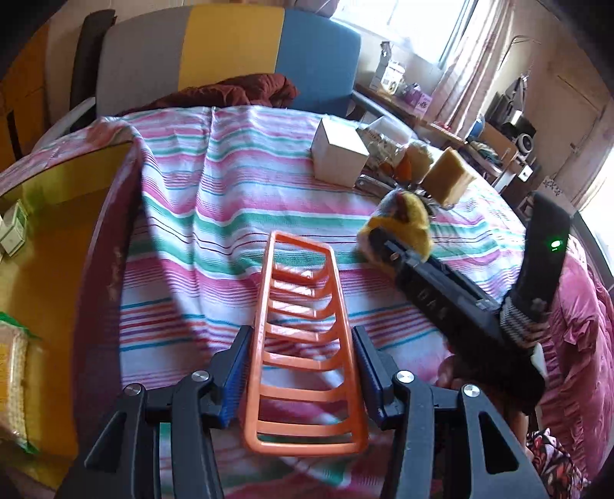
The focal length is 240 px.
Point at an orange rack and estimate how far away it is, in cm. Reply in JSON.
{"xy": [292, 283], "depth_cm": 16.5}
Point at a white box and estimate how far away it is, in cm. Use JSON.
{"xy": [340, 154], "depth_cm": 24.2}
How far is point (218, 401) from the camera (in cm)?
6.8
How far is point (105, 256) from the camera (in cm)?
10.9
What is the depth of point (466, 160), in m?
1.355
